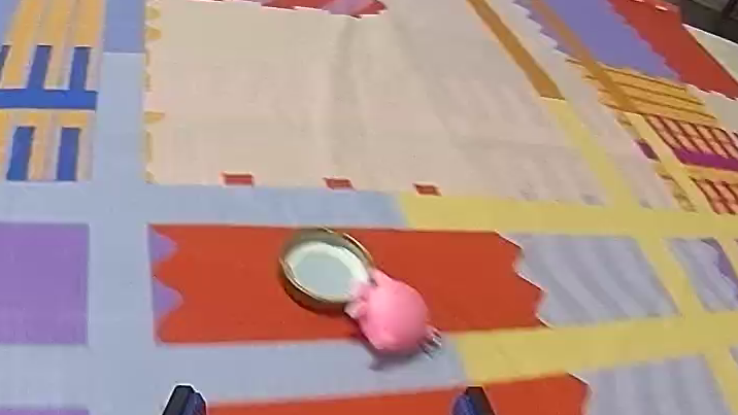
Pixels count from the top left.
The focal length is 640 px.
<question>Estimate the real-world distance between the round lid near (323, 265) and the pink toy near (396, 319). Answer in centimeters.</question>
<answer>Somewhere around 4.7 centimetres.</answer>
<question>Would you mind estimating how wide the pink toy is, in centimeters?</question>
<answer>3.5 centimetres wide.</answer>
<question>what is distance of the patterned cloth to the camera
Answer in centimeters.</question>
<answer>Around 37.7 centimetres.</answer>
